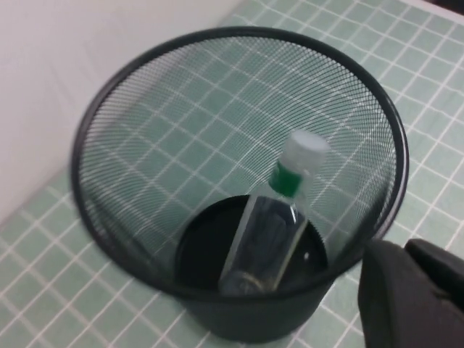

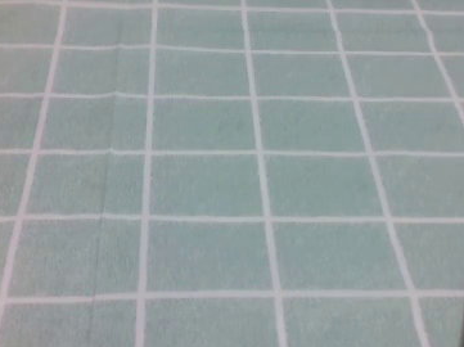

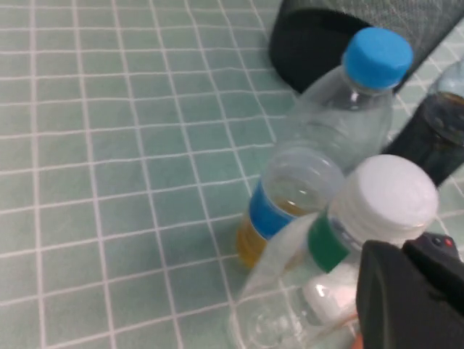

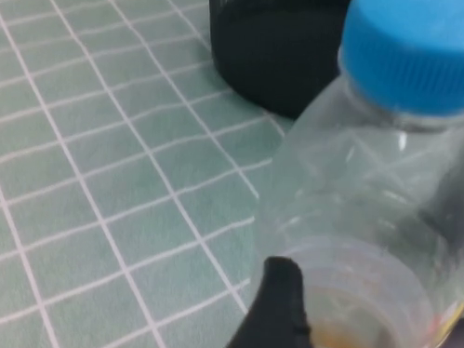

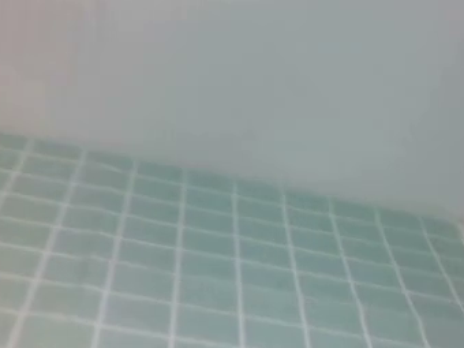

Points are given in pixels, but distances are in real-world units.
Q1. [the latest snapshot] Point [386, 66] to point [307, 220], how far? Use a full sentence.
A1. The distance of point [386, 66] from point [307, 220] is about 158 mm.

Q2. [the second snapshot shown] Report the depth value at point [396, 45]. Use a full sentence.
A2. Point [396, 45] sits 414 mm from the camera.

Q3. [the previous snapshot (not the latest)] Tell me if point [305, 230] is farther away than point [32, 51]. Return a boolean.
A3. False

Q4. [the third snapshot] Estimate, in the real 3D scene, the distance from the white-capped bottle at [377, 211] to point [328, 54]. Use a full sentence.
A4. distance from the white-capped bottle at [377, 211] to point [328, 54] is roughly 364 mm

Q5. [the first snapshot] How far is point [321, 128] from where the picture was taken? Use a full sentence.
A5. The distance between the camera and point [321, 128] comes out to 636 mm.

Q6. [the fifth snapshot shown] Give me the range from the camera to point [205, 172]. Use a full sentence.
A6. Seen from the camera, point [205, 172] lies at a depth of 795 mm.

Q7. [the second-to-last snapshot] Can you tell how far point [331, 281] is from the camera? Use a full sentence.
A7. The distance between the camera and point [331, 281] comes out to 146 mm.

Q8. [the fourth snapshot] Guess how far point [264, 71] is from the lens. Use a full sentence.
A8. Point [264, 71] appears at a camera distance of 414 mm.

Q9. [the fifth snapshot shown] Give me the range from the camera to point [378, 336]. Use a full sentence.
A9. Point [378, 336] has a depth from the camera of 606 mm.

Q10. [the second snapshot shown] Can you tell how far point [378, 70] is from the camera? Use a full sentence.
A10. The distance from the camera to point [378, 70] is 398 mm.

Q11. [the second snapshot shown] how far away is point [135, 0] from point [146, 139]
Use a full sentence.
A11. As the crow flies, point [146, 139] to point [135, 0] is 120 mm.

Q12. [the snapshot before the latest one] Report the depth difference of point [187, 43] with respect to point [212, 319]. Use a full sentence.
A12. The distance from the camera to point [187, 43] exceeds that to point [212, 319] by 175 mm.

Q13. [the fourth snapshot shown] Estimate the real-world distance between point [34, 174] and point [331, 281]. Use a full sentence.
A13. The vector from point [34, 174] to point [331, 281] has a length of 277 mm.

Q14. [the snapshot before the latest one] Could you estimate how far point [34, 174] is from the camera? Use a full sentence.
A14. From the look of it, point [34, 174] is 373 mm from the camera.

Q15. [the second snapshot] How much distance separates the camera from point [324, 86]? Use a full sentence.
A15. Looking through the camera, point [324, 86] is about 385 mm away.

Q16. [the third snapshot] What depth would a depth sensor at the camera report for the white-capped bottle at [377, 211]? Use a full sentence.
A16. Measured from the camera, the white-capped bottle at [377, 211] is 170 mm away.

